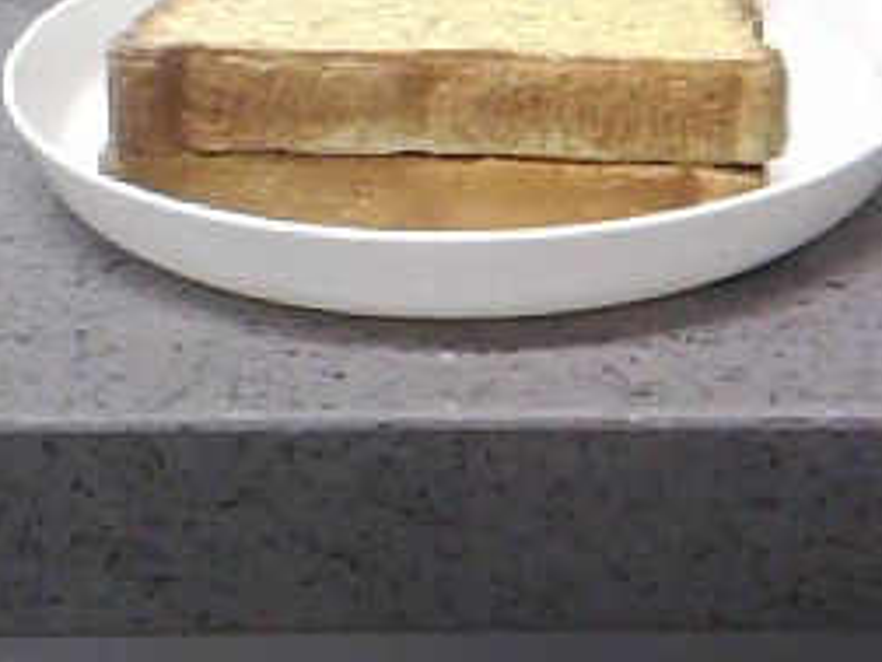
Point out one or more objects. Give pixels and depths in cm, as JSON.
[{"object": "white round plate", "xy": [848, 61], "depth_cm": 37.5}]
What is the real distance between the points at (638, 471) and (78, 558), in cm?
8.8
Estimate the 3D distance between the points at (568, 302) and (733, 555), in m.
0.05
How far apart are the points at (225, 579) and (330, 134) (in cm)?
7.5
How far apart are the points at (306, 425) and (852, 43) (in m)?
0.17
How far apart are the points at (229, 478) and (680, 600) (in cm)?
7.3
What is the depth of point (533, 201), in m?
0.29
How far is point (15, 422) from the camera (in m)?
0.26
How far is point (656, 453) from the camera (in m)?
0.26
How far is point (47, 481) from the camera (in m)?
0.26
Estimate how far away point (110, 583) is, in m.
0.27
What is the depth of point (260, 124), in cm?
29.1
